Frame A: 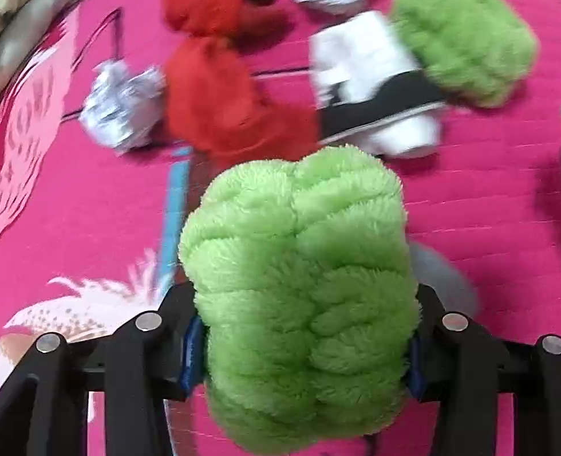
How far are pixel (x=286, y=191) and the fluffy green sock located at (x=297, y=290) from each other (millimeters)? Approx. 24 mm.
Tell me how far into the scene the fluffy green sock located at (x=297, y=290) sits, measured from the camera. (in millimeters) Approx. 82 mm.
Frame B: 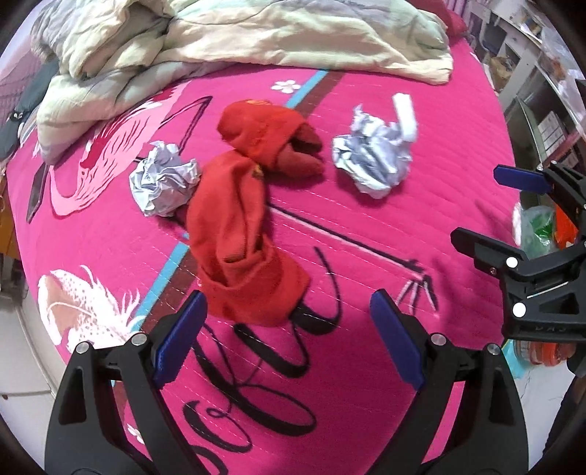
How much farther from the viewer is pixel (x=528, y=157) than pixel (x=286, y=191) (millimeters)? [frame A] Approx. 92 mm.
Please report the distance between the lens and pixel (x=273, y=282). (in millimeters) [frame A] Approx. 81 mm.
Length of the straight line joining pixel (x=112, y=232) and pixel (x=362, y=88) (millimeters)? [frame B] Approx. 334 mm.
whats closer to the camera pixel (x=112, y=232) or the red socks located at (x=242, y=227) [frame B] The red socks located at (x=242, y=227).
